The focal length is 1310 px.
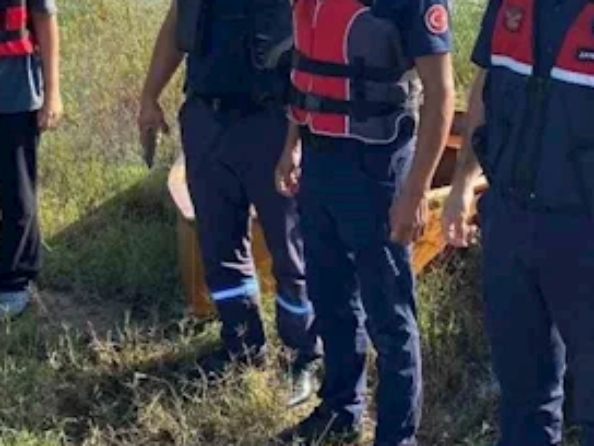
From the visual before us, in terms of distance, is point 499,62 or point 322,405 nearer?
point 499,62

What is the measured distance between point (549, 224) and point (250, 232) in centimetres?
165

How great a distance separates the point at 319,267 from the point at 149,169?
5.79 ft

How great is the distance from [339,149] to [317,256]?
1.28ft

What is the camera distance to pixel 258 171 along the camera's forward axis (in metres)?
4.37

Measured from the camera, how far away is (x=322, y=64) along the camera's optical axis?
3809 millimetres

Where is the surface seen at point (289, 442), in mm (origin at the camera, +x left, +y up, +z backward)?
(29, -718, -4354)

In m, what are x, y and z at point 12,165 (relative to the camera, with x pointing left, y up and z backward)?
(1.08, 0.22, -4.92)

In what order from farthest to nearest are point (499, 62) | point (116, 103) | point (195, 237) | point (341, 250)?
point (116, 103)
point (195, 237)
point (341, 250)
point (499, 62)

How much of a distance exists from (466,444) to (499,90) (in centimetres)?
154

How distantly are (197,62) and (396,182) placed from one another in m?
0.84

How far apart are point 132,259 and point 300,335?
3.79 feet

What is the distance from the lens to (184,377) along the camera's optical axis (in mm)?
4628

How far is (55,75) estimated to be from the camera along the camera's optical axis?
16.0ft

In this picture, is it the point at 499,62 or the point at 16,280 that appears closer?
the point at 499,62

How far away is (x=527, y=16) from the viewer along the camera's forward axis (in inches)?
132

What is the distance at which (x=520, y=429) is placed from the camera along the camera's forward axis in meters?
3.86

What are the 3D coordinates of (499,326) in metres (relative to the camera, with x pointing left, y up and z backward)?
(-0.55, -0.28, -3.71)

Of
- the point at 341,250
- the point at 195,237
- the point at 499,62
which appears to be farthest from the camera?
the point at 195,237

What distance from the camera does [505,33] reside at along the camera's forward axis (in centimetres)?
341

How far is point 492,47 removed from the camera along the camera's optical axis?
3.48 metres

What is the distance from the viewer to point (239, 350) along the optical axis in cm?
472
